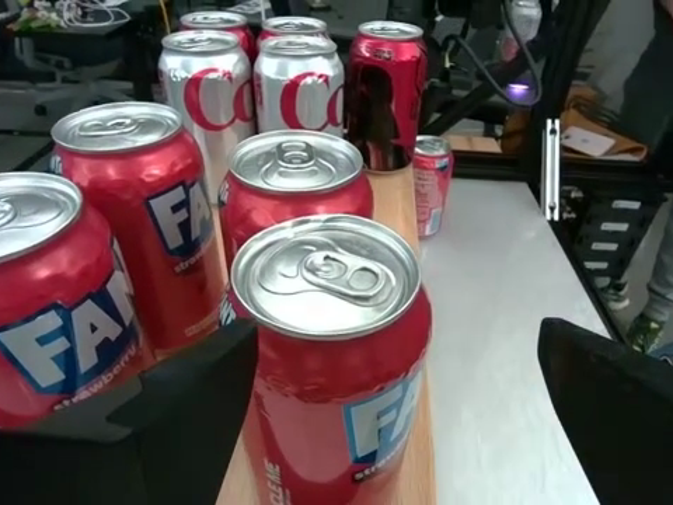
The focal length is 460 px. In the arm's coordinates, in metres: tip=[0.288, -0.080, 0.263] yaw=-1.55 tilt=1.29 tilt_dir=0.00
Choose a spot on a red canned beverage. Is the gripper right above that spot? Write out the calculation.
Red canned beverage: pixel (20, 324)
Going straight down, the gripper lands at: (384, 392)
Gap right in the picture ≈ -0.109 m
Gap up in the picture ≈ 0.019 m
Picture right, in the arm's axes = (cos(yaw), sin(yaw)) = (cos(-1.55), sin(-1.55)) = (0.021, -1.000)
Picture up, in the arm's axes = (-sin(yaw), cos(yaw)) = (1.000, 0.021)
Move = gap right × picture right + gap up × picture up = -0.109 × (0.021, -1.000) + 0.019 × (1.000, 0.021) = (0.017, 0.109) m
Goal = tip + move = (0.288, -0.080) + (0.017, 0.109) = (0.305, 0.029) m
Distance to move = √(0.017² + 0.109²) = 0.110 m
Lined up (within 0.02 m)? 0.110 ≥ 0.02, so no
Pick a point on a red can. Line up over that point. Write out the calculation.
Red can: pixel (126, 147)
Going straight down, the gripper lands at: (384, 392)
Gap right in the picture ≈ -0.104 m
Gap up in the picture ≈ 0.099 m
Picture right, in the arm's axes = (cos(yaw), sin(yaw)) = (cos(-1.55), sin(-1.55)) = (0.021, -1.000)
Picture up, in the arm's axes = (-sin(yaw), cos(yaw)) = (1.000, 0.021)
Move = gap right × picture right + gap up × picture up = -0.104 × (0.021, -1.000) + 0.099 × (1.000, 0.021) = (0.097, 0.106) m
Goal = tip + move = (0.288, -0.080) + (0.097, 0.106) = (0.385, 0.026) m
Distance to move = √(0.097² + 0.106²) = 0.144 m
Lined up before moving (within 0.02 m)? 0.144 ≥ 0.02, so no
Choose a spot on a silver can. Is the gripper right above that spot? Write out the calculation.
Silver can: pixel (297, 76)
Going straight down, the gripper lands at: (384, 392)
Gap right in the picture ≈ -0.049 m
Gap up in the picture ≈ 0.242 m
Picture right, in the arm's axes = (cos(yaw), sin(yaw)) = (cos(-1.55), sin(-1.55)) = (0.021, -1.000)
Picture up, in the arm's axes = (-sin(yaw), cos(yaw)) = (1.000, 0.021)
Move = gap right × picture right + gap up × picture up = -0.049 × (0.021, -1.000) + 0.242 × (1.000, 0.021) = (0.241, 0.054) m
Goal = tip + move = (0.288, -0.080) + (0.241, 0.054) = (0.529, -0.026) m
Distance to move = √(0.241² + 0.054²) = 0.247 m
Lined up (within 0.02 m)? 0.247 ≥ 0.02, so no
